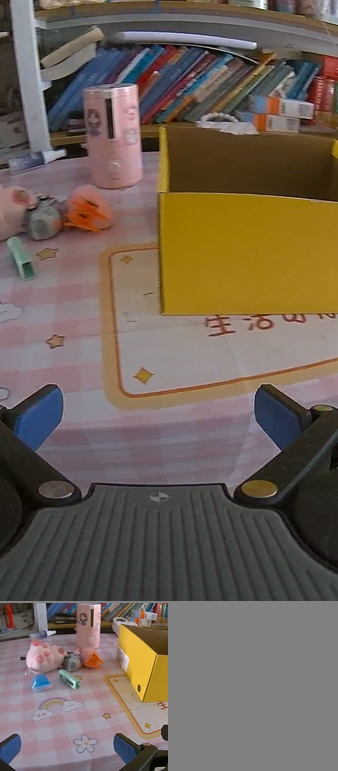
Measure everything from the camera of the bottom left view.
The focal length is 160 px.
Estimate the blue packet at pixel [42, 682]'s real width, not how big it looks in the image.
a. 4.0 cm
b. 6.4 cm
a
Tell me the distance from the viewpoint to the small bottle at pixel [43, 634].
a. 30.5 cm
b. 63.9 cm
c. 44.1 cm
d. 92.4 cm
b
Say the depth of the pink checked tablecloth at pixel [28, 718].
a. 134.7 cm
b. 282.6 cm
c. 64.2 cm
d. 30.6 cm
d
